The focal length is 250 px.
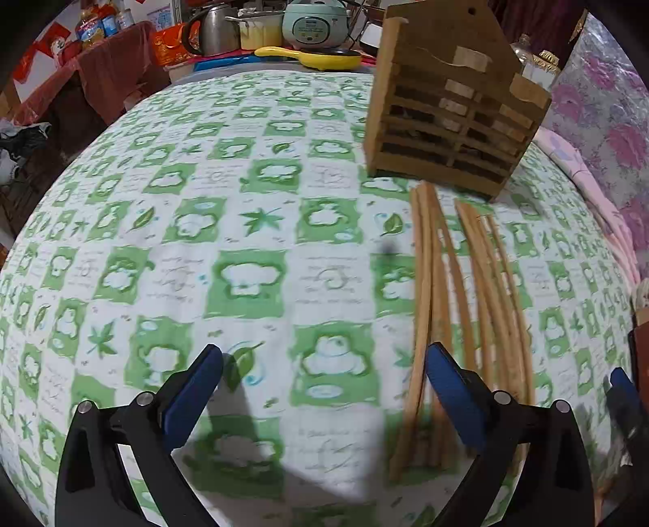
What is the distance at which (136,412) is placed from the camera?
0.054m

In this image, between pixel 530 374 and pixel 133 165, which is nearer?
pixel 530 374

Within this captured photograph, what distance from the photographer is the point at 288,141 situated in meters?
0.217

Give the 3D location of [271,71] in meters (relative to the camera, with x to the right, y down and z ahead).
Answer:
(-0.114, -0.431, 0.383)

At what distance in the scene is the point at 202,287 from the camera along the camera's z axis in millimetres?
131

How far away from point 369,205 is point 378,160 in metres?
0.046

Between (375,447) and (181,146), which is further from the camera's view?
(181,146)

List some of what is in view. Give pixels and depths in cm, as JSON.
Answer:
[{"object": "wooden slatted holder", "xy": [454, 117], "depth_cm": 14.6}, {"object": "table", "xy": [251, 227], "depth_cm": 15.7}, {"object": "chopsticks", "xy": [463, 308], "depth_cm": 14.1}]

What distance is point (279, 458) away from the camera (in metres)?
0.091

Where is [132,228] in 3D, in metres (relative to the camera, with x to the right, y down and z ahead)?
(-0.149, -0.037, 0.147)

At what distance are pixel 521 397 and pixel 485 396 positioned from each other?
9.3cm

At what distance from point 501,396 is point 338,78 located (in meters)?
0.518

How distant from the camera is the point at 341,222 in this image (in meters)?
0.166

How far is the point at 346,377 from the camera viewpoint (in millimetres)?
116

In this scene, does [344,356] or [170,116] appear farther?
[170,116]

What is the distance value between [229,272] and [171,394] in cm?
8.3

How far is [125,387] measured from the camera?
0.306 feet

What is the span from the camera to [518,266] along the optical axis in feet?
0.546
